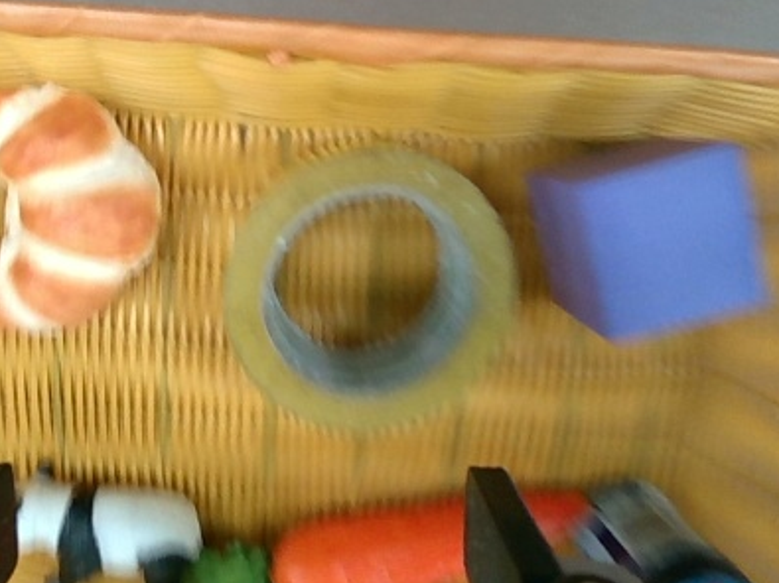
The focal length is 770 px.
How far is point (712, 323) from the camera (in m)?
0.340
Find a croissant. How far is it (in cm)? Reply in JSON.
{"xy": [81, 190], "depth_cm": 28.2}
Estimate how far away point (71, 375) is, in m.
0.343
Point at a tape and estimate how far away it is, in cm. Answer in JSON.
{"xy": [381, 383], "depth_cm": 30.9}
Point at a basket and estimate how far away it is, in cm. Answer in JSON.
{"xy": [762, 416], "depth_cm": 32.5}
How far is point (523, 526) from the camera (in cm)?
12.4
